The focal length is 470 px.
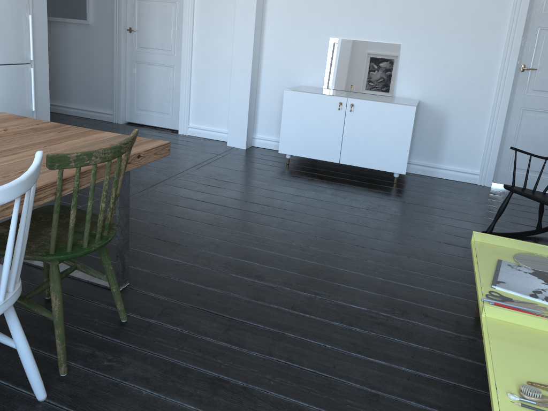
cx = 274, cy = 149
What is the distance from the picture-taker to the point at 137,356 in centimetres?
180

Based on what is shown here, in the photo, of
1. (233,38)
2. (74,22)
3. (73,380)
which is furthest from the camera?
(74,22)

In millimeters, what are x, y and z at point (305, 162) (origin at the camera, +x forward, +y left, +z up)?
(4749, -321, -137)

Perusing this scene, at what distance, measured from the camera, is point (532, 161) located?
438cm

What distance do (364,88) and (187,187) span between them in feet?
6.73

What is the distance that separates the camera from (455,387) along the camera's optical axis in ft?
5.86

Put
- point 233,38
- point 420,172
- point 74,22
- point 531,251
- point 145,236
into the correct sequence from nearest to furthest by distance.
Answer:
point 145,236 < point 420,172 < point 233,38 < point 74,22 < point 531,251

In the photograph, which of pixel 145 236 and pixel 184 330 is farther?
pixel 145 236

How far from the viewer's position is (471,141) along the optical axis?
448 cm

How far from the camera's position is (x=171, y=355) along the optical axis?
182 centimetres

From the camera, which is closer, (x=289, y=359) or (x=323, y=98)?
(x=289, y=359)

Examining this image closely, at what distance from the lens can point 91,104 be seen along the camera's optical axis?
232 inches

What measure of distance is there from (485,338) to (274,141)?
375 centimetres

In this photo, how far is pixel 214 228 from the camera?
3002mm

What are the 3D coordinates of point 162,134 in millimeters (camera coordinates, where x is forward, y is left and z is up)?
(5442, 1282, 176)

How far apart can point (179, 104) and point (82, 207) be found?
2554 mm

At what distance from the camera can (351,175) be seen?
14.6 feet

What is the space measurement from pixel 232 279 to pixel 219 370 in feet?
2.21

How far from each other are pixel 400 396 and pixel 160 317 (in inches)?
40.5

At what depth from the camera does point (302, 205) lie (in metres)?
3.54

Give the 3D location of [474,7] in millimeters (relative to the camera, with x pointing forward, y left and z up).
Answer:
(4244, -1805, 1275)

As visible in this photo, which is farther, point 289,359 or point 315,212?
point 315,212

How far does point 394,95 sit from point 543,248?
615 cm
